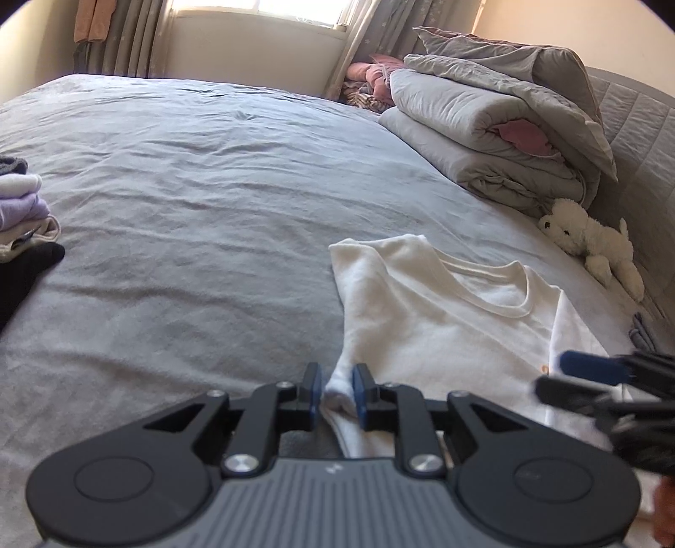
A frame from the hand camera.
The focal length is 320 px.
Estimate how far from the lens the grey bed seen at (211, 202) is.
26.4 cm

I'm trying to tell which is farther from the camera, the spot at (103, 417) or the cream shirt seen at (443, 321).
the cream shirt seen at (443, 321)

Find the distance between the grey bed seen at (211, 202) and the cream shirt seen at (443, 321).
22.1 cm

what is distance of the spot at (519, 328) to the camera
25.5 cm

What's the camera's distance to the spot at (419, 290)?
23.9 cm

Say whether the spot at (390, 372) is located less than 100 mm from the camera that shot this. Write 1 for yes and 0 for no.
0

